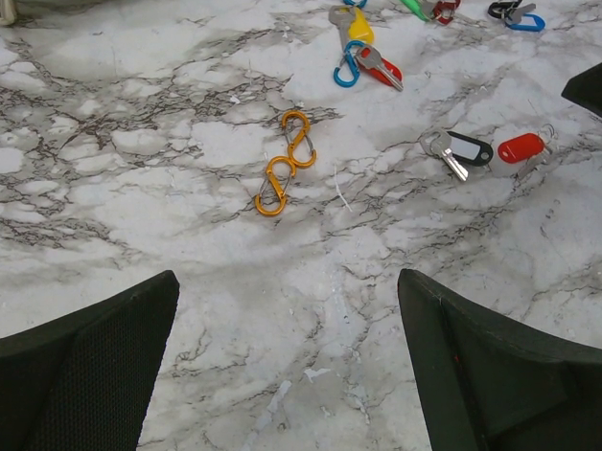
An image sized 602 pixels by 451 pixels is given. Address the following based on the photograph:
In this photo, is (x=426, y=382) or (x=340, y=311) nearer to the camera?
(x=426, y=382)

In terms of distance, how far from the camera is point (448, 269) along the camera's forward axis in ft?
0.963

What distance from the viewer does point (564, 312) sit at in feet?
0.974

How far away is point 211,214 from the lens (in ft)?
0.917

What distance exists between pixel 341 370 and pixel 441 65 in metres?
0.296

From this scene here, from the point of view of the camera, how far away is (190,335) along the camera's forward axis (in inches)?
9.83

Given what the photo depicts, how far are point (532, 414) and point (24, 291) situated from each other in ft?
0.933

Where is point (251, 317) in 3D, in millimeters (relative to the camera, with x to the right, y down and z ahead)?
(-34, 64, 259)

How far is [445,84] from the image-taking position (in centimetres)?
35.5

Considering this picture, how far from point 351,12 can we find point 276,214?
0.223 metres

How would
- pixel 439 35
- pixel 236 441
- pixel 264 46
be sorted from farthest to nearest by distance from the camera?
pixel 439 35, pixel 264 46, pixel 236 441

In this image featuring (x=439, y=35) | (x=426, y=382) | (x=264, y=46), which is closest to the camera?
(x=426, y=382)

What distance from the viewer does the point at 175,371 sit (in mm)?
241

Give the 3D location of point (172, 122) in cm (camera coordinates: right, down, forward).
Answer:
(-10.2, -8.2, 29.9)

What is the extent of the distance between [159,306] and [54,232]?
178 mm

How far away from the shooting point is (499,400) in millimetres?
73

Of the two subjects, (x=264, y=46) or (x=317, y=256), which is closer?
(x=317, y=256)

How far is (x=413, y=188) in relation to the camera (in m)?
0.313

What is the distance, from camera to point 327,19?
0.360m

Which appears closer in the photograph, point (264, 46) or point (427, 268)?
point (427, 268)

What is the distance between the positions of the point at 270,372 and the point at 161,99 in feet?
0.746

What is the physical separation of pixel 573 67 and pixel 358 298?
0.350m

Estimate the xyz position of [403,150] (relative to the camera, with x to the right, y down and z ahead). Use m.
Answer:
(0.088, -0.064, 0.323)
